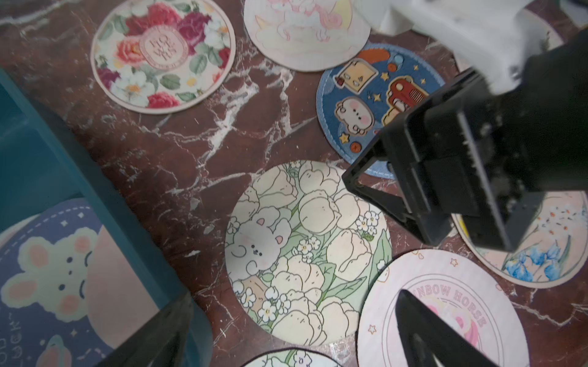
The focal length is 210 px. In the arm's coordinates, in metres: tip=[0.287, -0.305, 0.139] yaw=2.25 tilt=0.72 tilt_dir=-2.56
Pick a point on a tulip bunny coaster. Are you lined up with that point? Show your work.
Tulip bunny coaster: at (305, 251)
Spot straight below the gripper: (282, 264)
Offset right in the picture: about 0.024 m
Offset up in the picture: about 0.013 m
Picture right, in the arm's axes = (cos(yaw), sin(yaw)) = (cos(2.25), sin(2.25)) = (-0.628, 0.778)
Picture up, in the arm's axes = (-sin(yaw), cos(yaw)) = (-0.778, -0.628)
Move = offset right * picture right + offset up * picture up = 0.024 * (-0.628, 0.778) + 0.013 * (-0.778, -0.628) = (-0.025, 0.011) m
Target = tip + move = (0.287, -0.305) + (-0.025, 0.011) = (0.262, -0.294) m
Length of the move = sqrt((-0.025)^2 + 0.011^2) = 0.027 m
Lined up (within 0.02 m)? 0.027 >= 0.02, so no
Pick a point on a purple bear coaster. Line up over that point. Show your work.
Purple bear coaster: at (54, 270)
Spot straight below the gripper: (282, 264)
Offset right in the picture: about -0.212 m
Offset up in the picture: about -0.001 m
Picture right, in the arm's axes = (cos(yaw), sin(yaw)) = (cos(2.25), sin(2.25)) = (-0.628, 0.778)
Picture up, in the arm's axes = (-sin(yaw), cos(yaw)) = (-0.778, -0.628)
Move = offset right * picture right + offset up * picture up = -0.212 * (-0.628, 0.778) + (-0.001) * (-0.778, -0.628) = (0.134, -0.164) m
Target = tip + move = (0.287, -0.305) + (0.134, -0.164) = (0.421, -0.469) m
Length of the move = sqrt(0.134^2 + (-0.164)^2) = 0.212 m
Lined up to begin with (within 0.02 m)? 0.212 >= 0.02, so no
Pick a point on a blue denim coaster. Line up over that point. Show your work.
Blue denim coaster: at (359, 105)
Spot straight below the gripper: (282, 264)
Offset right in the picture: about 0.097 m
Offset up in the picture: about 0.182 m
Picture right, in the arm's axes = (cos(yaw), sin(yaw)) = (cos(2.25), sin(2.25)) = (-0.628, 0.778)
Picture up, in the arm's axes = (-sin(yaw), cos(yaw)) = (-0.778, -0.628)
Move = offset right * picture right + offset up * picture up = 0.097 * (-0.628, 0.778) + 0.182 * (-0.778, -0.628) = (-0.203, -0.039) m
Target = tip + move = (0.287, -0.305) + (-0.203, -0.039) = (0.084, -0.344) m
Length of the move = sqrt((-0.203)^2 + (-0.039)^2) = 0.207 m
Lined up to begin with (within 0.02 m)? 0.207 >= 0.02, so no
